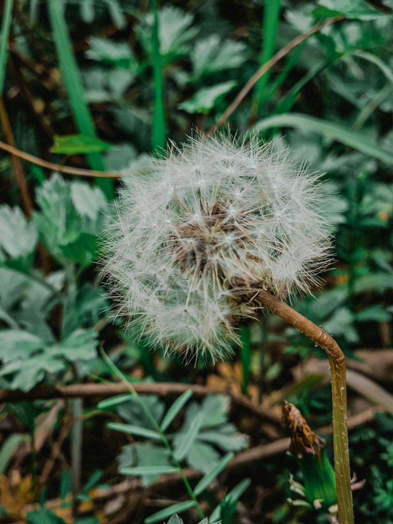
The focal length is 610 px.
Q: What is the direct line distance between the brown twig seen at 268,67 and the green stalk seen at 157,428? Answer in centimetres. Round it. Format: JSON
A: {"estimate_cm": 11}
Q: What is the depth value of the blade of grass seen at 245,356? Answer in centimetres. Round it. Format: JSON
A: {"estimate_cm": 18}
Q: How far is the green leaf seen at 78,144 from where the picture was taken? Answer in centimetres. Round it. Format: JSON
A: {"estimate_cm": 16}
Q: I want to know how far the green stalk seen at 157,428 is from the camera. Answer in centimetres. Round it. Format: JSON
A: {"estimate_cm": 14}
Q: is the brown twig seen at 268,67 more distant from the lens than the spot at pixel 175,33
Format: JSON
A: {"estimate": false}
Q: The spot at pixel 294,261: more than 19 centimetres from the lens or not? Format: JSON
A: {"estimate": false}
